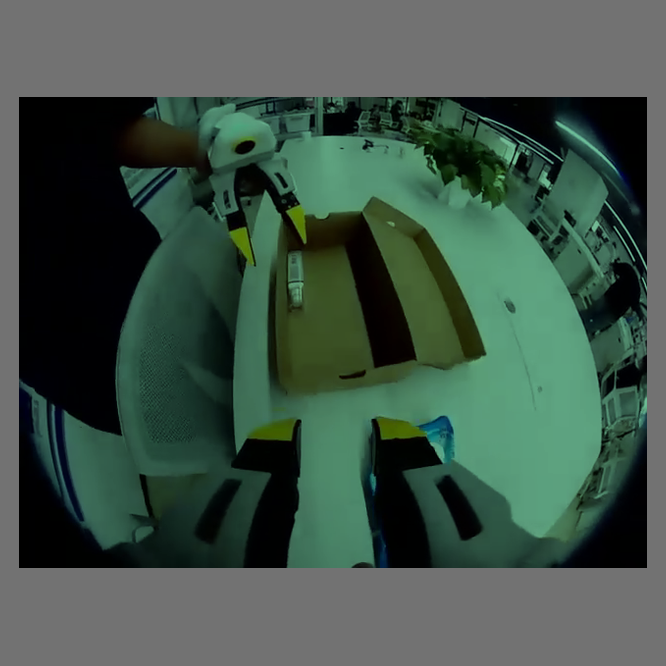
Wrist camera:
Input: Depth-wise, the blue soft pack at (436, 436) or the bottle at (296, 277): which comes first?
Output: blue soft pack
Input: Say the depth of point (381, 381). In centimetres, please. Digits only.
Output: 26.1
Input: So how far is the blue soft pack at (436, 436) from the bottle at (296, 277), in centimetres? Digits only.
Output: 32.8
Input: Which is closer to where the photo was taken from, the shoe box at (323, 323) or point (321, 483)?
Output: point (321, 483)
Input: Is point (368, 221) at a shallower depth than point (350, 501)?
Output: No
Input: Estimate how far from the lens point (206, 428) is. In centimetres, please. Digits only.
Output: 22.9
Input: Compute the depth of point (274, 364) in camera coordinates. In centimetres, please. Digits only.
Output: 30.6
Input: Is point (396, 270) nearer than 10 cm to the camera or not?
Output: No
